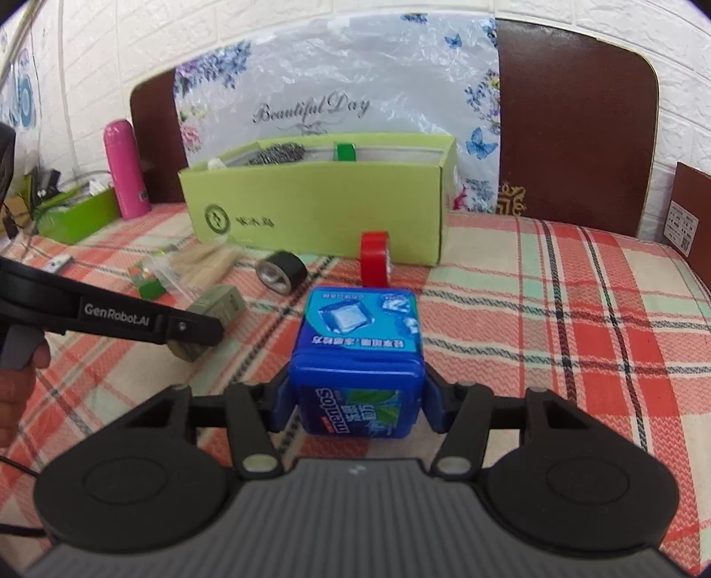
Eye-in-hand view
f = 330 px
Does the brown board at (578,99) come before or after the image centre in a right-to-left scan?
before

Suppose you stand behind the camera facing the same way. Which shoulder, left or right, is the brown board at (578,99) closer to?
right

